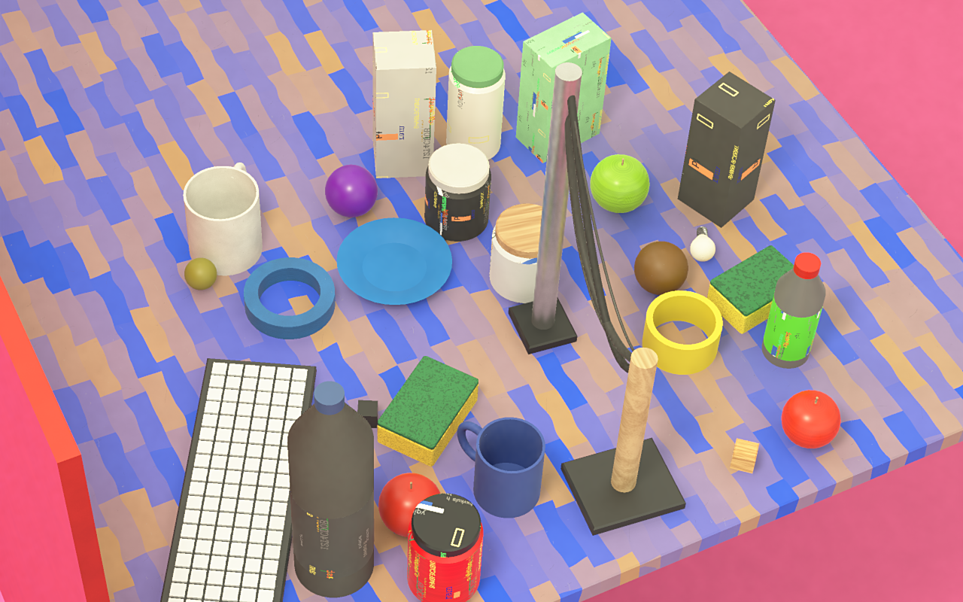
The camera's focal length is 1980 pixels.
How far is the cube at (369, 411) from where the picture was taken? (in feet) Answer: 7.5 ft.
If I'm looking through this camera, how far away is pixel (208, 460)? (in feet) Answer: 7.4 ft.
Is the bottle at (332, 494) nearer than 4 ft to the camera or not? Answer: No.
pixel (135, 79) further than 14 ft from cam Answer: No.
Let me know the depth of the ball at (200, 273). (in feet) Answer: 7.9 ft.
Pixel (666, 247) closer than 5 ft to the lens? Answer: No.
